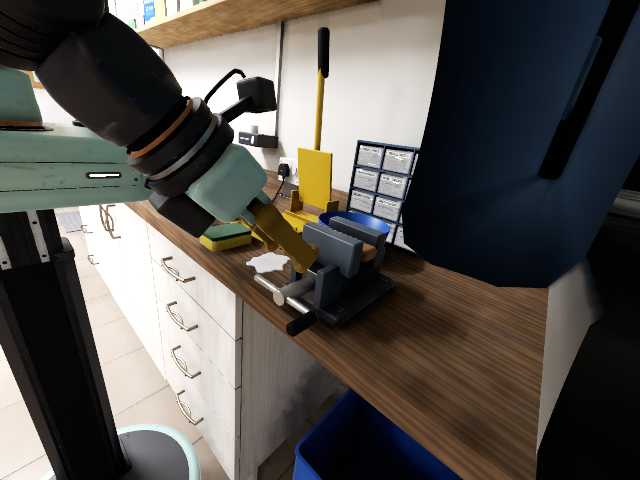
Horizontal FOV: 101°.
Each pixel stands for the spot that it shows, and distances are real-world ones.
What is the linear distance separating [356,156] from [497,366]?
54.7 centimetres

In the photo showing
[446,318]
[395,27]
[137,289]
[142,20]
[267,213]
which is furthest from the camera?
[142,20]

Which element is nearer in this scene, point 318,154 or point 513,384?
point 513,384

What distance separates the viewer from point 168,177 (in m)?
0.16

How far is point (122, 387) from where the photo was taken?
1.14 metres

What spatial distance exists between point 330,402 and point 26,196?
4.117ft

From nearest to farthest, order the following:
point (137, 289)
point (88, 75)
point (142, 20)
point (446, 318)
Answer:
1. point (88, 75)
2. point (446, 318)
3. point (137, 289)
4. point (142, 20)

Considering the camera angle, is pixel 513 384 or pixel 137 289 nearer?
pixel 513 384

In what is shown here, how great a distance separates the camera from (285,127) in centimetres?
108.7

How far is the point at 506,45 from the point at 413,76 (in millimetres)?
860

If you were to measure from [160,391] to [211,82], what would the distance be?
58.97 inches

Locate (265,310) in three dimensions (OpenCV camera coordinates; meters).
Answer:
(-0.089, 0.115, 0.428)

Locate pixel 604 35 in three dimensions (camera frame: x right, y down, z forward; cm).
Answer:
(13.3, -9.6, 12.3)

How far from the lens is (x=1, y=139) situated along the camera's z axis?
250 millimetres

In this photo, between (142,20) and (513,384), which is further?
(142,20)

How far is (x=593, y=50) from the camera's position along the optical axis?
123 millimetres

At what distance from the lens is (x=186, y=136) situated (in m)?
0.15

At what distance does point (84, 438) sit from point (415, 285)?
0.82 metres

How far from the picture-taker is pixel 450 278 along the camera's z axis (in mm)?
566

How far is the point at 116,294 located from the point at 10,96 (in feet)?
4.71

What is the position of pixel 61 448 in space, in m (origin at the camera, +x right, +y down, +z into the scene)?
(-0.566, 0.457, 0.577)

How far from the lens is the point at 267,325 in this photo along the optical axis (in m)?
0.64

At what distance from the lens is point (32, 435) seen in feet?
3.07
